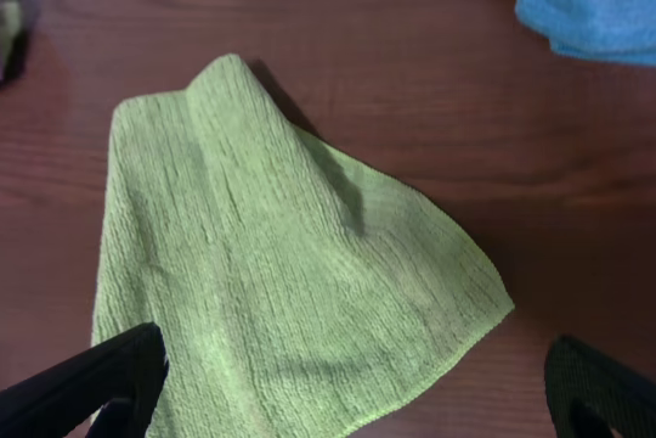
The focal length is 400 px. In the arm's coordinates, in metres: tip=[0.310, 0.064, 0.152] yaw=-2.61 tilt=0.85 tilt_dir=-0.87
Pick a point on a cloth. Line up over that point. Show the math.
Cloth: pixel (286, 268)
Spot straight below the gripper: (400, 377)
Offset right in the image ~ -0.077 m
Offset up in the image ~ 0.071 m
Image right, in the arm's axes = (cos(yaw), sin(yaw)) = (cos(-2.61), sin(-2.61)) = (-0.862, -0.507)
Image up, in the arm's axes = (-sin(yaw), cos(yaw)) = (0.507, -0.862)
Move = offset right * image right + offset up * image up = -0.077 * (-0.862, -0.507) + 0.071 * (0.507, -0.862) = (0.102, -0.022) m
New position = tip + move = (0.310, 0.064) + (0.102, -0.022) = (0.412, 0.042) m
Length of the move = sqrt(0.102**2 + (-0.022)**2) = 0.104 m
Lined up before the move (within 0.02 m)? 0.104 >= 0.02, so no
